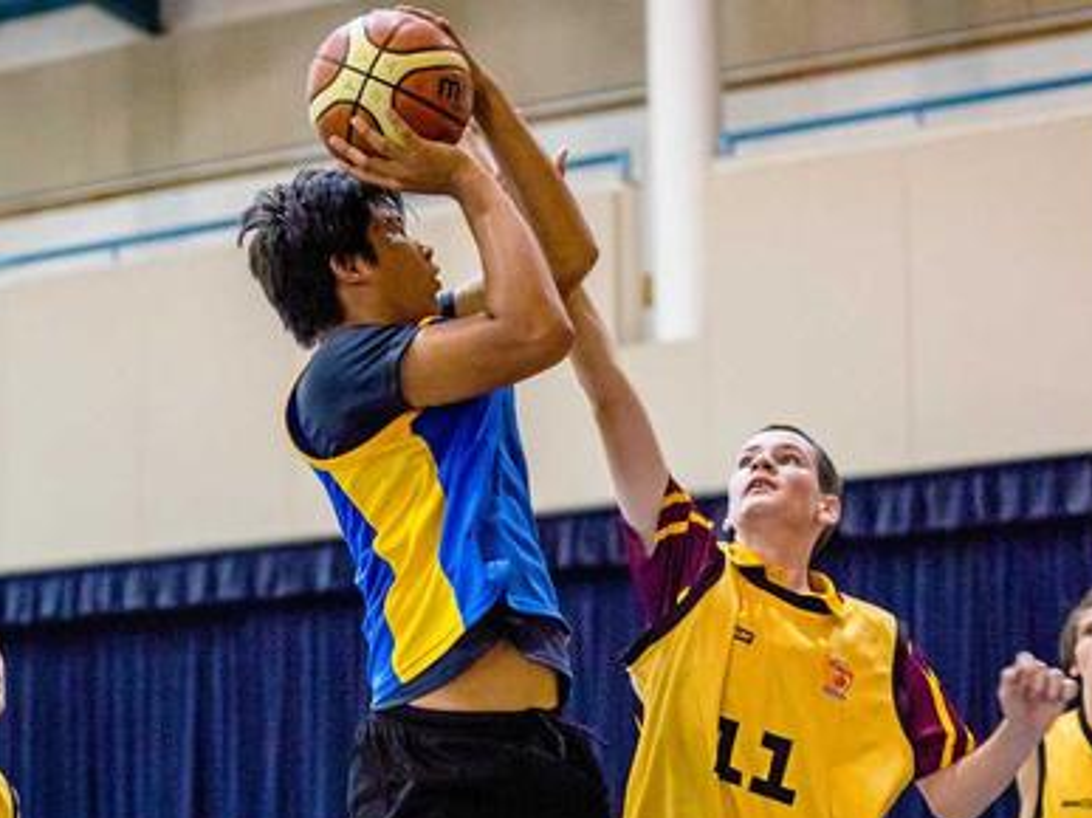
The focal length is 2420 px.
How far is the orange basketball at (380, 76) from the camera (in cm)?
414.8
